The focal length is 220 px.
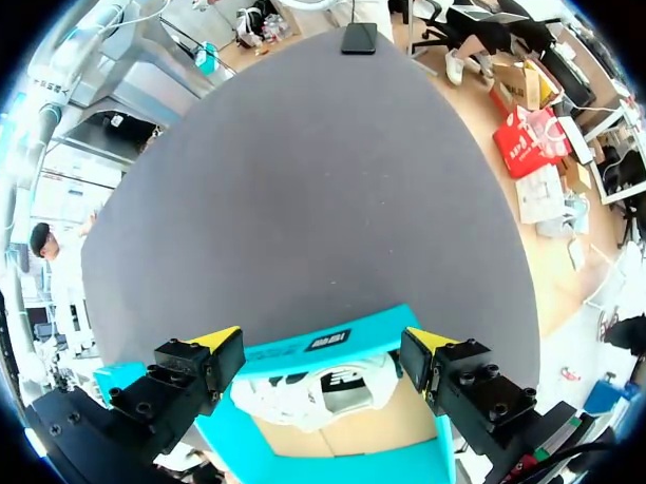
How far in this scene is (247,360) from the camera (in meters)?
0.28

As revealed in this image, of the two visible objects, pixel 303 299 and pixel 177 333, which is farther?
pixel 177 333

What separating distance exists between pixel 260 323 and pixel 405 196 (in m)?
0.32

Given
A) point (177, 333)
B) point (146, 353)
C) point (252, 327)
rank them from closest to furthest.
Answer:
point (252, 327) < point (177, 333) < point (146, 353)

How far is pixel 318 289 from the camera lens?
0.34 m

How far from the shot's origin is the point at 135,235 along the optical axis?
0.48 meters

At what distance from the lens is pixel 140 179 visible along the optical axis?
1.651 feet

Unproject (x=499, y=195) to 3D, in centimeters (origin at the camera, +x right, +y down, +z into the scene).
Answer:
(29.5, -8.0, 28.1)

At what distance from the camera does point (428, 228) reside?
1.016 feet

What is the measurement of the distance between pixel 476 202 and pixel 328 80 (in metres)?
0.36

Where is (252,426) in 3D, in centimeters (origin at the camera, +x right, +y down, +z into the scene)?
(-14.9, 38.9, 33.4)

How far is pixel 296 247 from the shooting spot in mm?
357

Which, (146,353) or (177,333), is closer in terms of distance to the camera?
(177,333)

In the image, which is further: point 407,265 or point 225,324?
point 225,324

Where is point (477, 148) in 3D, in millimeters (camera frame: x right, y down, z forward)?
(269, -165, 295)

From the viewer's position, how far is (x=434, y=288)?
30.0 centimetres

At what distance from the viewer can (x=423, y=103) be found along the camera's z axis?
0.32 metres

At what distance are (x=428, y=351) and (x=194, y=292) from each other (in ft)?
1.50

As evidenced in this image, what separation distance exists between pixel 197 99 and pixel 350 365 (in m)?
1.11

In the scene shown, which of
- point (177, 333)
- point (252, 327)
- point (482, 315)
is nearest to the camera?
point (482, 315)

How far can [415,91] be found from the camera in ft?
1.08

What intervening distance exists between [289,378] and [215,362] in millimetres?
228

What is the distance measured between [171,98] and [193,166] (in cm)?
56.0
